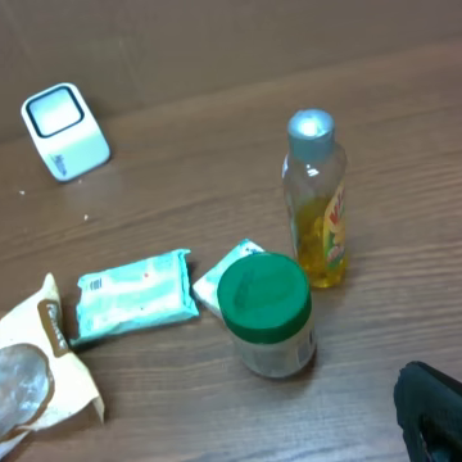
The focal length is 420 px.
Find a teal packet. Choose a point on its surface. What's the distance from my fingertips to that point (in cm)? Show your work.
Where the fingertips would meet: pixel (196, 382), depth ≈ 9.5 cm
Teal packet: pixel (137, 297), depth ≈ 39.6 cm
Forward = object depth − fingertip depth = 39.6 − 9.5 = 30.1 cm
Right of the fingertips ≈ -5.6 cm
Down from the fingertips ≈ 3.0 cm
Straight-line distance = √(forward² + right² + down²) = √(30.1² + (-5.6)² + 3.0²) = 30.8 cm
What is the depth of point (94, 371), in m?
0.383
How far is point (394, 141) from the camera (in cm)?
48.7
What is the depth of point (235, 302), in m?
0.296
